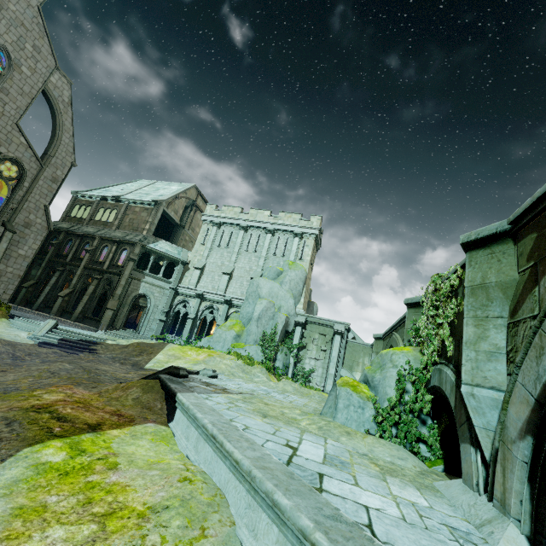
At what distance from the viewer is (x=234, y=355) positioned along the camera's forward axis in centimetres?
2027

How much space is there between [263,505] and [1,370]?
1243 cm

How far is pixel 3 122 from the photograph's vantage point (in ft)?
67.6

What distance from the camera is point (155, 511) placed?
3.70 m

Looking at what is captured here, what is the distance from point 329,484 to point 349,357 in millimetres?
20877

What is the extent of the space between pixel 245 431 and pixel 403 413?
4788mm

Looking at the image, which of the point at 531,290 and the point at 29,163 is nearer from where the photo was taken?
the point at 531,290

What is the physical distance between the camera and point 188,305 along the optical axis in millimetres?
28781

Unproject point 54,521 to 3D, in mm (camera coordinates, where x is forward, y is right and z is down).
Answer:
(3471, -2782, 3162)

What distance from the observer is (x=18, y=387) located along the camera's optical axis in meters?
8.42

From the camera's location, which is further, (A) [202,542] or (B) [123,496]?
(B) [123,496]

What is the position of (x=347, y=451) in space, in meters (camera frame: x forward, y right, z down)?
(6.20, 1.70, 4.06)

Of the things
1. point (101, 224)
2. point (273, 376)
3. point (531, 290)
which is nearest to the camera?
point (531, 290)

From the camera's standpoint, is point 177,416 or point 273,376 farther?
point 273,376

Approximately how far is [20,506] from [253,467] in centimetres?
312

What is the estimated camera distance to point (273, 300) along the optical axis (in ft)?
82.3

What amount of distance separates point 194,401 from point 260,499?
395cm

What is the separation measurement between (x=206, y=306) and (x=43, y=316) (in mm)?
14343

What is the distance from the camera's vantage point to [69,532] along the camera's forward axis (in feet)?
11.0

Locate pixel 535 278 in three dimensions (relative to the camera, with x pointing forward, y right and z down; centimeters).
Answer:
(425, 409, 9)

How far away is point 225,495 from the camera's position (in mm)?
4266

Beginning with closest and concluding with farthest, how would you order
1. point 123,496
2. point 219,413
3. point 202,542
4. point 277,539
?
point 277,539, point 202,542, point 123,496, point 219,413

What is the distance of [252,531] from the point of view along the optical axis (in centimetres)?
353
